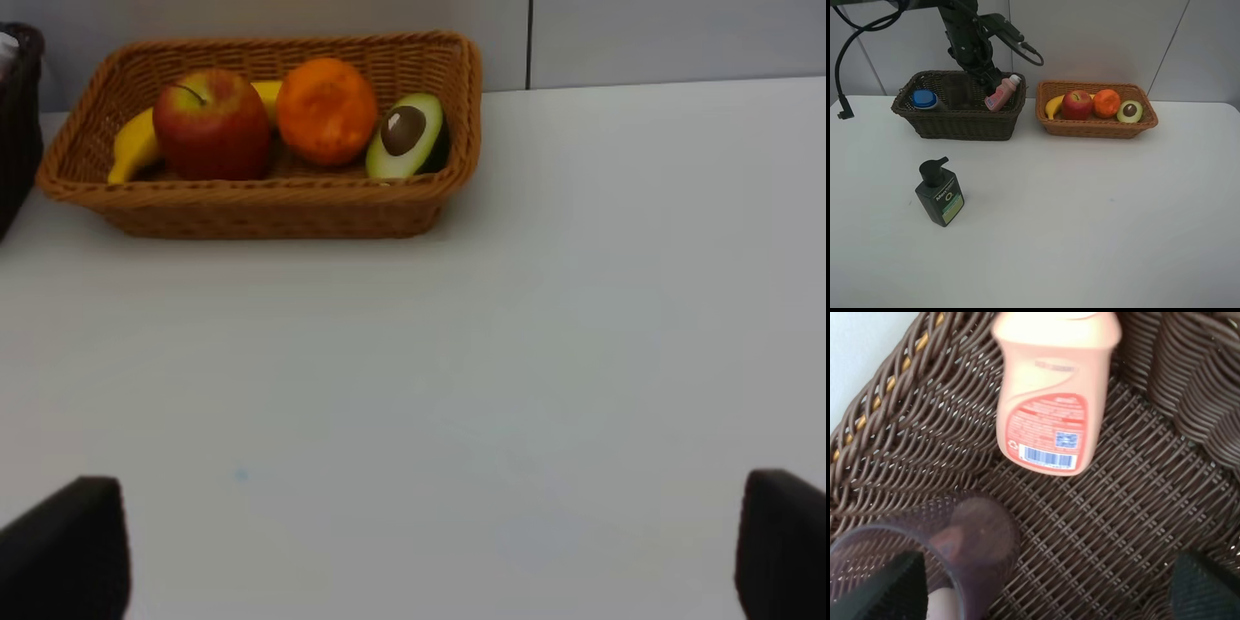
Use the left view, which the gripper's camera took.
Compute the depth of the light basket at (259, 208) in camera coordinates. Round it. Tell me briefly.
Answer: Its depth is about 20 in.
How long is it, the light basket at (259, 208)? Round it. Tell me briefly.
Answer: Approximately 12 in.
